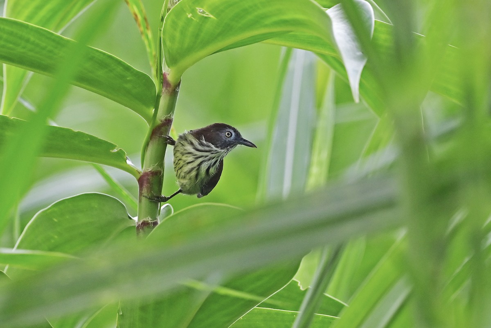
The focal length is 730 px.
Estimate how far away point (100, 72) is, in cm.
24.6
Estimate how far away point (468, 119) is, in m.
0.18
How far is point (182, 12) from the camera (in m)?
0.24
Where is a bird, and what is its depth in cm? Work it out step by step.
Location: (201, 158)
Endpoints: (161, 201), (230, 126)
Span in pixels = √((230 − 161)² + (201 − 126)²) = 102 px
Physical span ≈ 6.6 cm
Distance = focal length × physical span ÷ span in pixels = 730 × 6.6 ÷ 102 = 47.2 cm
